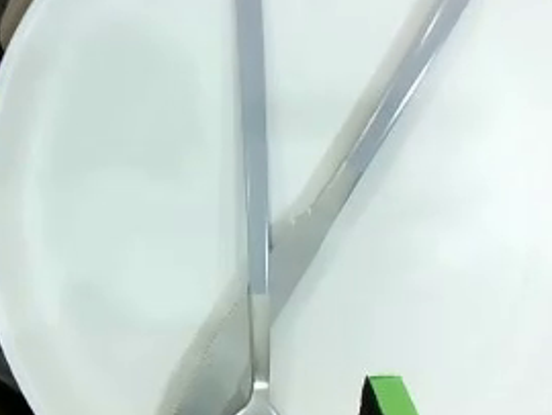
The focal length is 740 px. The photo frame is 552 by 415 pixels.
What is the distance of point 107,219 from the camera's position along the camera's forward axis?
0.752 feet

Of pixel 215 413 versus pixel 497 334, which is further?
pixel 497 334

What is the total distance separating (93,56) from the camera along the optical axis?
22.7cm

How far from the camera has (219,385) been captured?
0.779ft

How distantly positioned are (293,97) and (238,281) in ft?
0.221

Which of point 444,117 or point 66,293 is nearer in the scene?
point 66,293

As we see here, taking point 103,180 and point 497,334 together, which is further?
point 497,334

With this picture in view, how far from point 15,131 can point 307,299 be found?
0.369 feet

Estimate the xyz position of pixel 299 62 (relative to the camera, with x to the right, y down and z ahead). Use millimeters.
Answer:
(9, -51, 260)

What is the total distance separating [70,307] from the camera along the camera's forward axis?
22.0cm

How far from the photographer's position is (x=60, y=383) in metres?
0.215

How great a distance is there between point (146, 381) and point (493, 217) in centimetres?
14.3

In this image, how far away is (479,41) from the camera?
11.16 inches

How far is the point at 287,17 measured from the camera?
258mm

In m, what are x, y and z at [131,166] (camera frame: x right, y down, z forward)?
(-0.046, -0.013, 0.233)

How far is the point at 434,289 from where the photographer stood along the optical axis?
10.56 inches

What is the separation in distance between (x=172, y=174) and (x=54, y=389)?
7.9 centimetres
